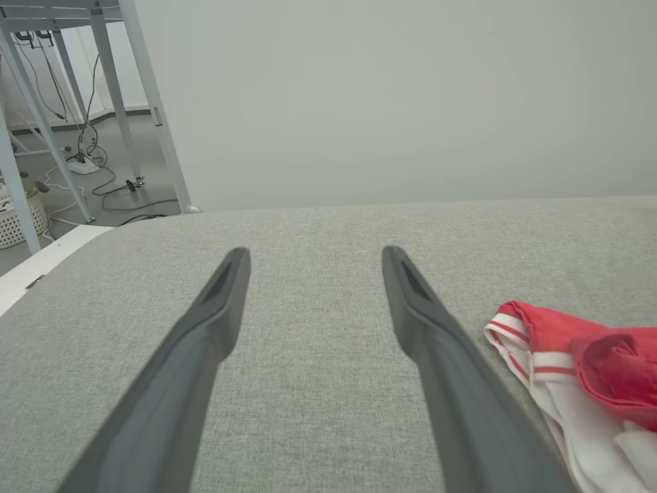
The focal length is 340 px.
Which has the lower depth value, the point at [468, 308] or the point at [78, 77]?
The point at [468, 308].
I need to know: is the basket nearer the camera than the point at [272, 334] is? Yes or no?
No.
